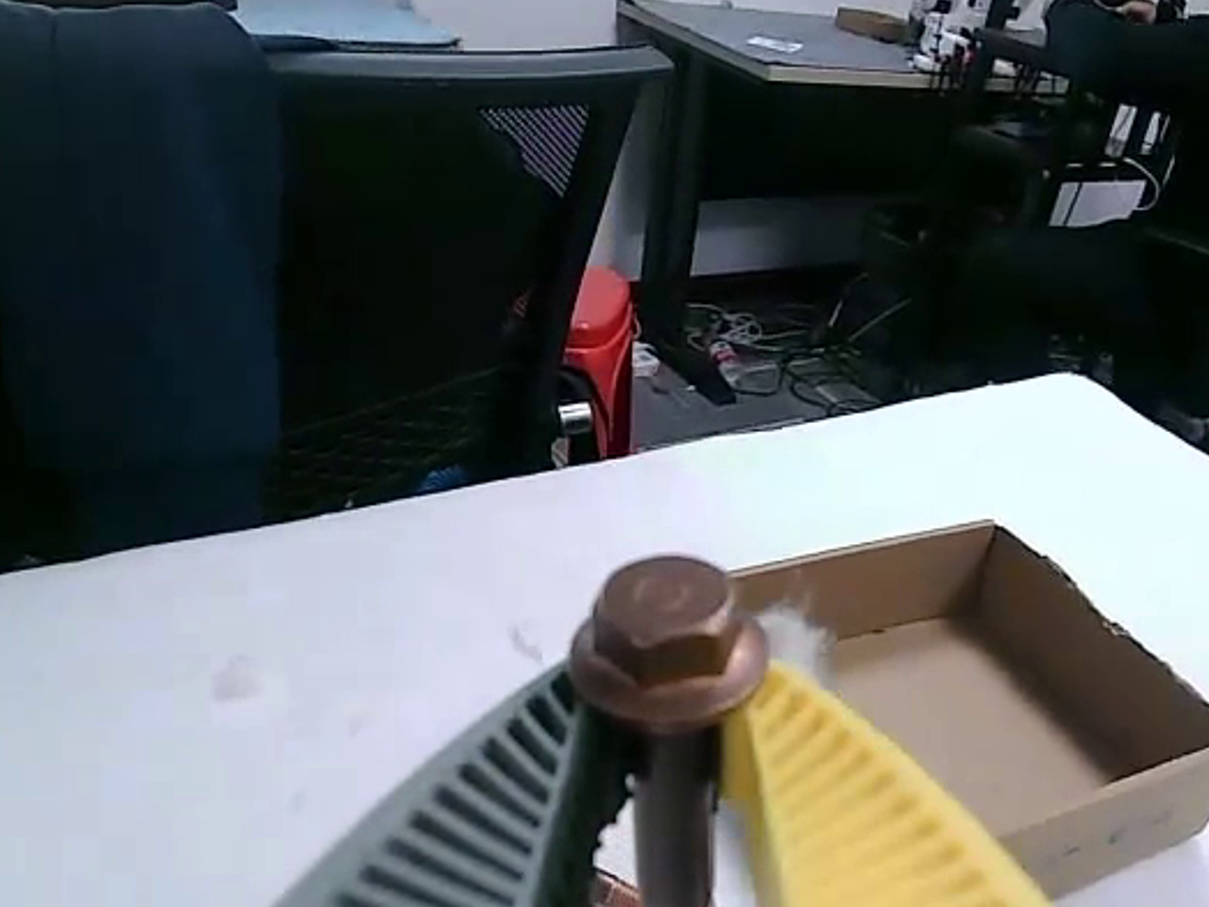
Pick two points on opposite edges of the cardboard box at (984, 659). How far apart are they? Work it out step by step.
Real span ≈ 15.9 cm
Edges: (863, 545), (1177, 841)
Span in pixels = √((1177 − 863)² + (841 − 545)²) = 432 px
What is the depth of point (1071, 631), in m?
0.439
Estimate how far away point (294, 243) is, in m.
0.561
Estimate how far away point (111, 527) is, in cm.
47.9
